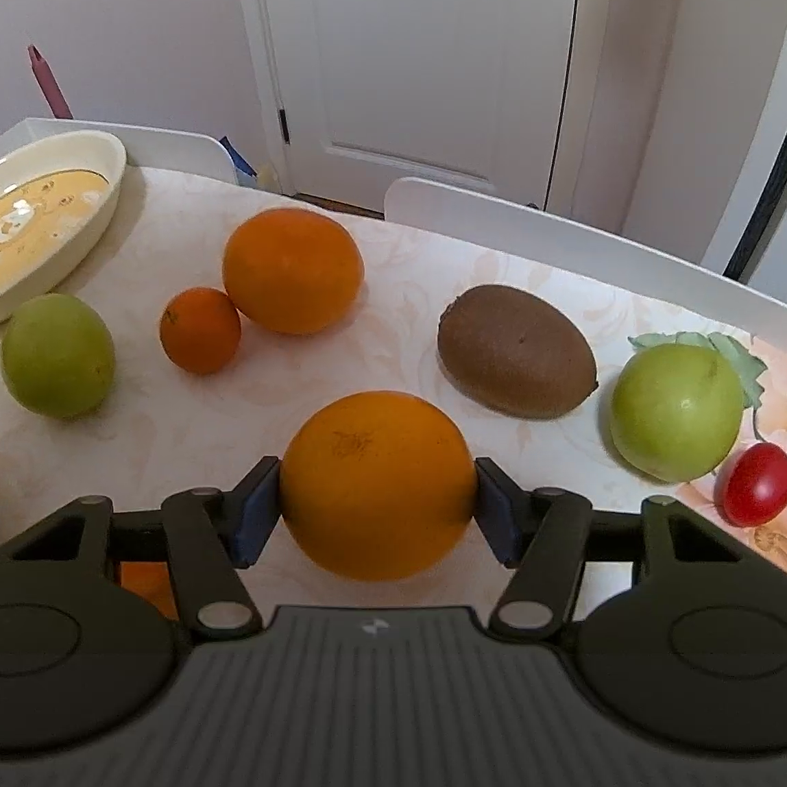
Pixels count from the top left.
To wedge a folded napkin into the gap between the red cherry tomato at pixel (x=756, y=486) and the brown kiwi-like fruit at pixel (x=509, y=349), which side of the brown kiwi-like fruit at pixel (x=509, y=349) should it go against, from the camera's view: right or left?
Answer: right
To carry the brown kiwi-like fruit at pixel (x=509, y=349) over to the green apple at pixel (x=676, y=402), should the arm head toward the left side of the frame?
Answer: no
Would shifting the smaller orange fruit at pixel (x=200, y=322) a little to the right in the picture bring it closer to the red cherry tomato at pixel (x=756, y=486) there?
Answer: yes
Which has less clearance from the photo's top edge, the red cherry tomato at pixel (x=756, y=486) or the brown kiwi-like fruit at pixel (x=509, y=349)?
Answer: the brown kiwi-like fruit
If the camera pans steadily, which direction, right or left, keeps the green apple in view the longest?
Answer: right
